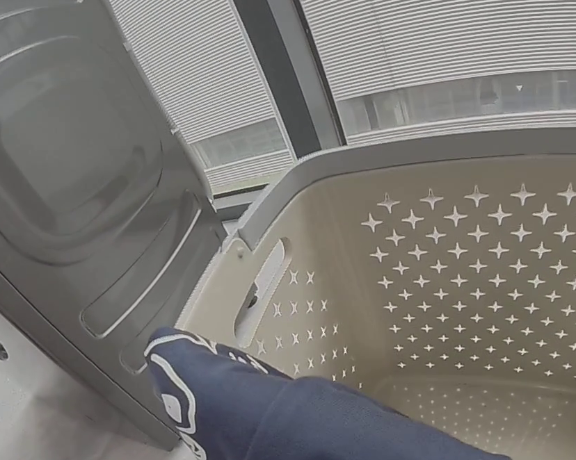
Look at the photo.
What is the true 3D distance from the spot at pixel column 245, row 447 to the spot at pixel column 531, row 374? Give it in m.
0.444 m
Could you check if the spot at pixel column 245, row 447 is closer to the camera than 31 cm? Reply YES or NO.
YES
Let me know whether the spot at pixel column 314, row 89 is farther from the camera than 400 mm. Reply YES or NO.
YES
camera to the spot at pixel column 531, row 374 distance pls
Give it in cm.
39.8 cm
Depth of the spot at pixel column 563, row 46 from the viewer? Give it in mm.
644 mm
